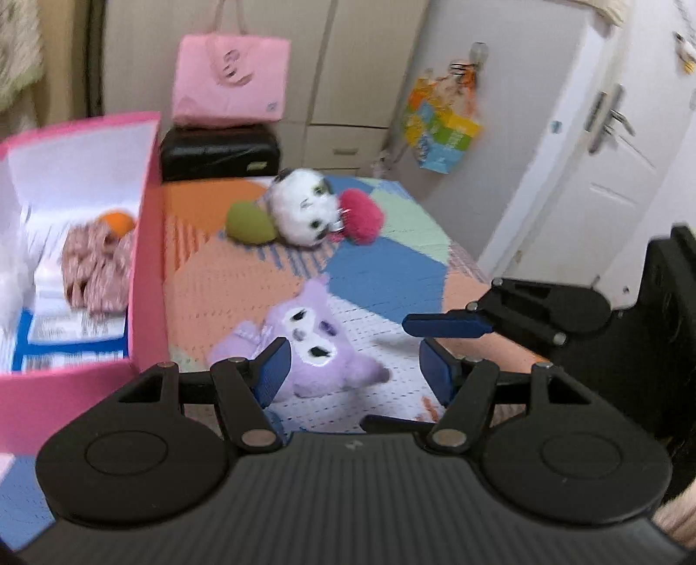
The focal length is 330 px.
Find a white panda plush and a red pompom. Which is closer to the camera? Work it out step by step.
White panda plush: pixel (303, 204), depth: about 29.5 cm
Red pompom: pixel (363, 218), depth: about 34.8 cm
Compare the depths: 29.5 < 34.8
Closer to the camera: white panda plush
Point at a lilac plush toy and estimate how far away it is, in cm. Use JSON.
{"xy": [327, 365], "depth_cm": 20.5}
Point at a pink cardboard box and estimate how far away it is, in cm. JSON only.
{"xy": [98, 165], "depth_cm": 26.0}
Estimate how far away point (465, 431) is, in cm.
6.1
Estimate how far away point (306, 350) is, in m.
0.206
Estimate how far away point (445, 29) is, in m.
0.865
